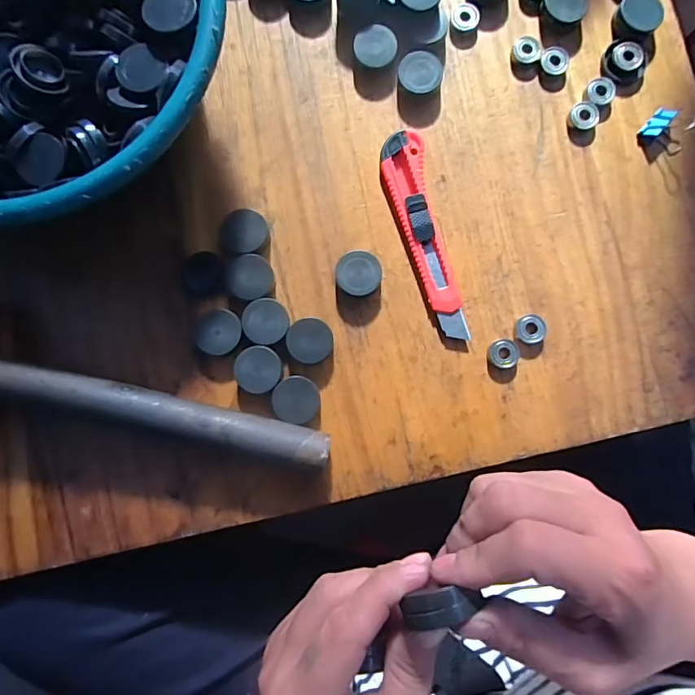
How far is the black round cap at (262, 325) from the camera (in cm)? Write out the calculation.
Edge pixels: (240, 322), (290, 322)
Actual size ≈ 3.5 cm
Apparent size = 290 − 240 = 50 px
Focal length ≈ 480 px
Depth = focal length × actual size ÷ apparent size = 480 × 3.5 ÷ 50 = 33.6 cm
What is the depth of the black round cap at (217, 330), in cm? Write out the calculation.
Edge pixels: (193, 332), (242, 332)
Actual size ≈ 3.4 cm
Apparent size = 242 − 193 = 49 px
Depth = focal length × actual size ÷ apparent size = 480 × 3.4 ÷ 49 = 33.3 cm
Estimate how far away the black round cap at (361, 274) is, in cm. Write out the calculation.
Edge pixels: (358, 250), (358, 298)
Actual size ≈ 3.5 cm
Apparent size = 298 − 250 = 48 px
Depth = focal length × actual size ÷ apparent size = 480 × 3.5 ÷ 48 = 35.0 cm
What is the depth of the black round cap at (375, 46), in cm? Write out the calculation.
Edge pixels: (376, 24), (375, 69)
Actual size ≈ 3.4 cm
Apparent size = √((376 − 375)² + (69 − 24)²) = 45 px
Depth = focal length × actual size ÷ apparent size = 480 × 3.4 ÷ 45 = 36.3 cm
